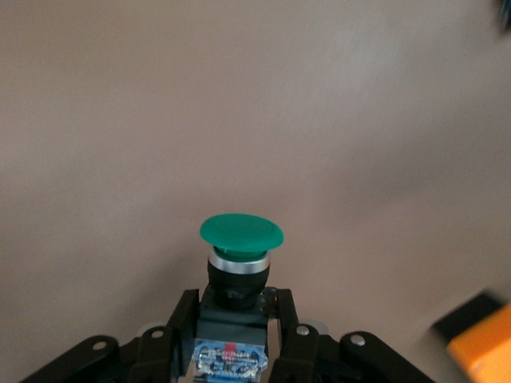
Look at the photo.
Edge to edge, the green-capped button spans 3.6 cm.
The camera sees the green-capped button at a depth of 13.7 cm.
